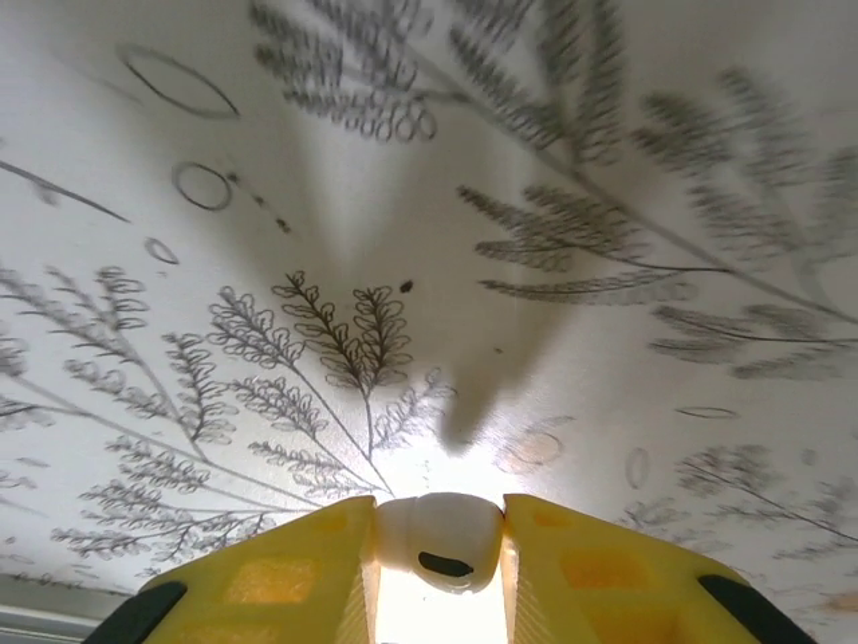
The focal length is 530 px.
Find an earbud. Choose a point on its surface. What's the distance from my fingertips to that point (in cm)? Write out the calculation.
Where the fingertips would meet: at (439, 521), depth ≈ 9.3 cm
Earbud: at (443, 535), depth ≈ 8.5 cm
Ahead = object depth - fingertip depth = 8.5 - 9.3 = -0.8 cm
Right of the fingertips ≈ 0.0 cm
Down from the fingertips ≈ -0.1 cm
Total distance = sqrt(ahead^2 + right^2 + down^2) = sqrt((-0.8)^2 + 0.0^2 + (-0.1)^2) = 0.8 cm
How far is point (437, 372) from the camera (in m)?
0.08
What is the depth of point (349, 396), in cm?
8.5
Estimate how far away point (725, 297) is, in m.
0.07
